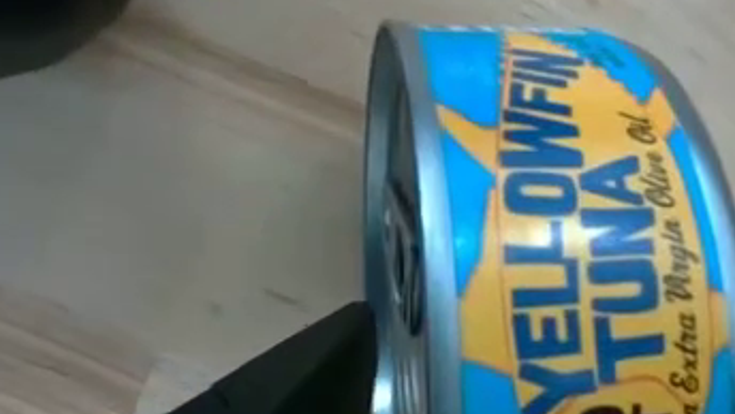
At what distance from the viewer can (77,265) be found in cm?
14.6

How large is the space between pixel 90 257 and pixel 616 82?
0.357ft

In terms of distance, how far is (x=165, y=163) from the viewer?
0.466 ft

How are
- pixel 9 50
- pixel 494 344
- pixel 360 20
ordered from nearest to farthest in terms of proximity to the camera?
pixel 494 344
pixel 9 50
pixel 360 20

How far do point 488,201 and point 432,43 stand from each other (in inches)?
0.98

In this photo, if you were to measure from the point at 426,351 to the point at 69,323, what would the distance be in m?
0.102

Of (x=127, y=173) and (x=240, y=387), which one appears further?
(x=127, y=173)

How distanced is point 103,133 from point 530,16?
0.282 ft

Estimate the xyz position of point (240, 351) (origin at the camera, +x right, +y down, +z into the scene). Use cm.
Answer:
(-2.6, 3.0, 15.2)

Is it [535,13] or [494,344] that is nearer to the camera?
[494,344]

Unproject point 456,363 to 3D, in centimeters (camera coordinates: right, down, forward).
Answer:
(0.9, 1.5, 6.7)

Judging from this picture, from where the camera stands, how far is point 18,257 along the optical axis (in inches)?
5.72

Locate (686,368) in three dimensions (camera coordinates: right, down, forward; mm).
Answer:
(33, 17, 67)

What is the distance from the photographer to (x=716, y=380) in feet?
0.222

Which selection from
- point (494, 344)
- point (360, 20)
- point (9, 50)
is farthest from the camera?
point (360, 20)

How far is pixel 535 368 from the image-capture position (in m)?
0.067

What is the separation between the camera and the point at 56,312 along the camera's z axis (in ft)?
0.485

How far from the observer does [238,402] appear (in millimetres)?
73

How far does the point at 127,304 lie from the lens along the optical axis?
0.486 feet

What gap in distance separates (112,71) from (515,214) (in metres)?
0.096

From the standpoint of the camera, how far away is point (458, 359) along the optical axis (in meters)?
0.067

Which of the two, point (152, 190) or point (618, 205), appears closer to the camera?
point (618, 205)
